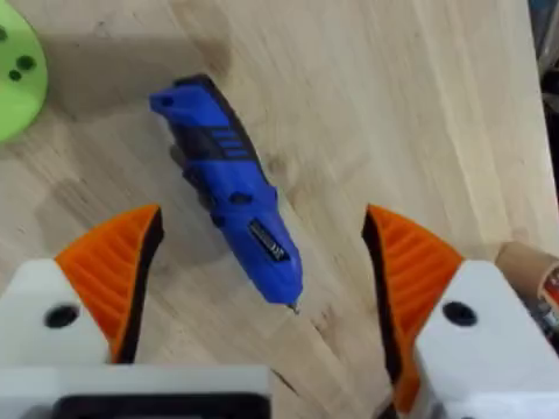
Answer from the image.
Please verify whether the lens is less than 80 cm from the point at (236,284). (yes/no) yes
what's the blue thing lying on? a light wooden surface
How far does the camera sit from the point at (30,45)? approximately 22.3 cm
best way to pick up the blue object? Grip it across the middle of its body and keep clear of the pointed end.
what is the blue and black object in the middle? It looks like a utility knife.
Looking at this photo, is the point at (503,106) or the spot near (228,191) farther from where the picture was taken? the point at (503,106)
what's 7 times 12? 84
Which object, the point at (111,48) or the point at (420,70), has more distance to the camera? the point at (420,70)
